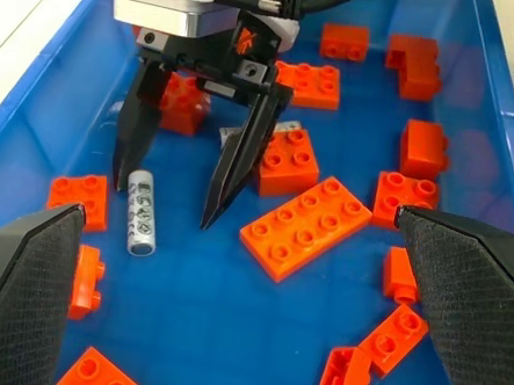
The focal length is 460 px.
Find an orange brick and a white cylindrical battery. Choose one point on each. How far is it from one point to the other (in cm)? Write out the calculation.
Orange brick: pixel (319, 218), depth: about 22.4 cm
White cylindrical battery: pixel (142, 212), depth: about 22.7 cm
Gap across the image: about 8.7 cm
Depth gap = 22.7 - 22.4 = 0.3 cm
Distance = sqrt(gap across the image^2 + depth gap^2) = sqrt(8.7^2 + 0.3^2) = 8.7 cm
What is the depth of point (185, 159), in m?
0.261
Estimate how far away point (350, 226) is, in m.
0.220
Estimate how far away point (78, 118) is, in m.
0.266
